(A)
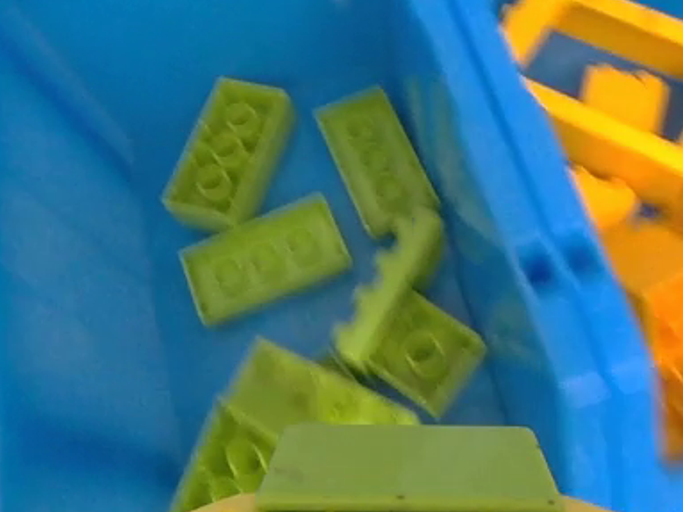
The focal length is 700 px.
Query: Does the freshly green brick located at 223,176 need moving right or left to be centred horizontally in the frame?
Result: Right
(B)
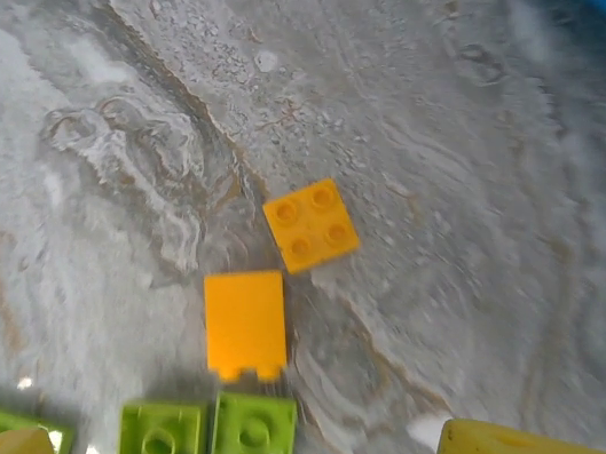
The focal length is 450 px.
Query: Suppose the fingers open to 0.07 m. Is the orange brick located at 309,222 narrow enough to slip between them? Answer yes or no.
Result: Yes
